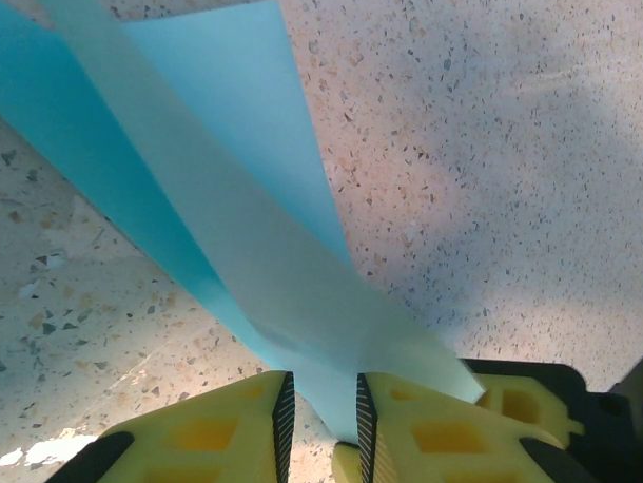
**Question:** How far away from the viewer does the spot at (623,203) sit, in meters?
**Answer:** The distance between the lens and the spot at (623,203) is 0.303m.

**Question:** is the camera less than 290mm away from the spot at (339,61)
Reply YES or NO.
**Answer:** YES

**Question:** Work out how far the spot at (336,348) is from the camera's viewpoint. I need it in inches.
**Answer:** The estimated depth of the spot at (336,348) from the camera is 4.7in.

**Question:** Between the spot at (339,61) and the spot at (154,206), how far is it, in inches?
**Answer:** The estimated distance from the spot at (339,61) to the spot at (154,206) is 3.0in.

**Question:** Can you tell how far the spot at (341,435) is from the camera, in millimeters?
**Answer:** Measured from the camera, the spot at (341,435) is 144mm away.

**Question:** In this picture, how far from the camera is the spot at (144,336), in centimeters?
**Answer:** Measured from the camera, the spot at (144,336) is 10.7cm away.

